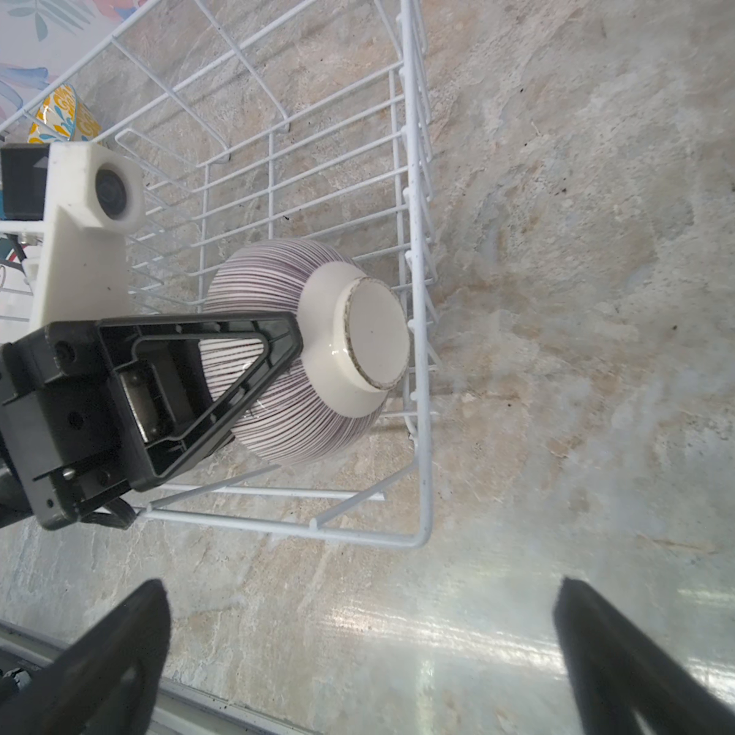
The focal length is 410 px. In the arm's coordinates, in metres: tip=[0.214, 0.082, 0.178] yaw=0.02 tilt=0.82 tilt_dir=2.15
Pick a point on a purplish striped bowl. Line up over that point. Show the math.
Purplish striped bowl: pixel (315, 414)
Where the gripper would land: (502, 512)
Error right in the picture: about -0.055 m
Error up in the picture: about 0.048 m
Picture right, in the arm's axes = (cos(yaw), sin(yaw)) = (cos(0.02), sin(0.02)) = (1.000, 0.020)
Picture up, in the arm's axes = (-sin(yaw), cos(yaw)) = (-0.020, 1.000)
Move = error right * picture right + error up * picture up = -0.055 * (1.000, 0.020) + 0.048 * (-0.020, 1.000) = (-0.056, 0.047) m
New position = tip + move = (0.214, 0.082) + (-0.056, 0.047) = (0.158, 0.129) m
Distance to move = sqrt((-0.056)^2 + 0.047^2) = 0.073 m
Already lined up (within 0.02 m)? 0.073 >= 0.02, so no
